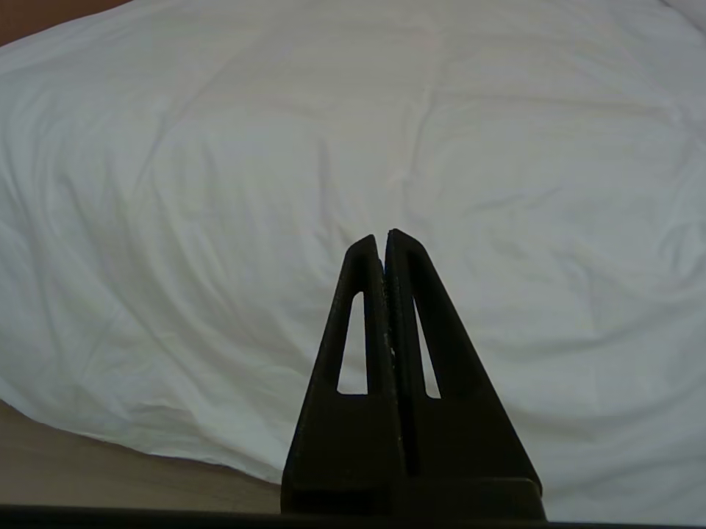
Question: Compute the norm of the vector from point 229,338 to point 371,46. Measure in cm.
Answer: 52.2

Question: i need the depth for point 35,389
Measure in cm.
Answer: 60.9

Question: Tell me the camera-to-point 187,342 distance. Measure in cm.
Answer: 53.1

